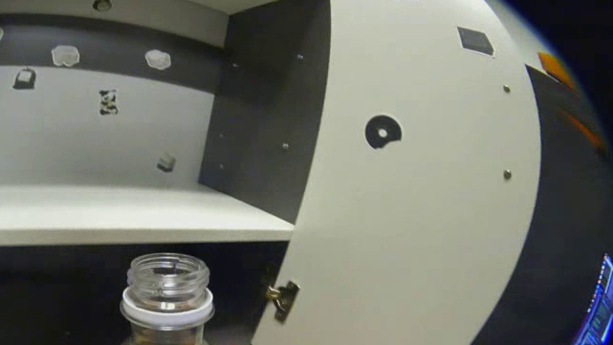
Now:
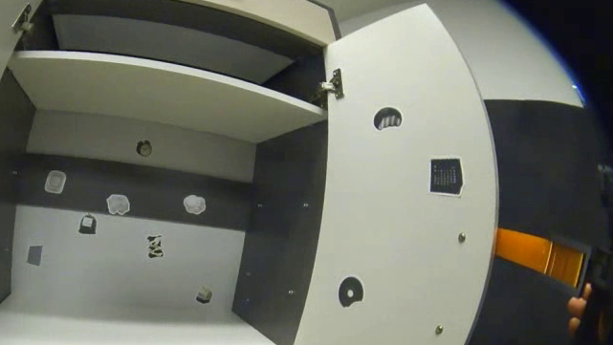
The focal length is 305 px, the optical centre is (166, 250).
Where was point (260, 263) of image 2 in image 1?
[235, 126]
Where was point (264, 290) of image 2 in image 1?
[243, 154]
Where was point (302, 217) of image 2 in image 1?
[296, 70]
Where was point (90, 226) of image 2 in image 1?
[28, 81]
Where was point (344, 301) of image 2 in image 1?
[375, 142]
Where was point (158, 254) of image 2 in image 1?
[111, 111]
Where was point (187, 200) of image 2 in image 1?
[150, 54]
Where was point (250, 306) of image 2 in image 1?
[225, 173]
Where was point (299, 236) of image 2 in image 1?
[293, 89]
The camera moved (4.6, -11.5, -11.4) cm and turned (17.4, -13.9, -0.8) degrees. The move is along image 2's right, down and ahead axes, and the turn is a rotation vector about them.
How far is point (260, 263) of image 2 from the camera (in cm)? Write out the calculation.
Same point in image 1: (235, 126)
Lens distortion: too large to triangulate
Depth: about 57.7 cm
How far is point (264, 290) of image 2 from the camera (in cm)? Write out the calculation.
Same point in image 1: (243, 154)
Lens distortion: too large to triangulate
Depth: about 54.6 cm
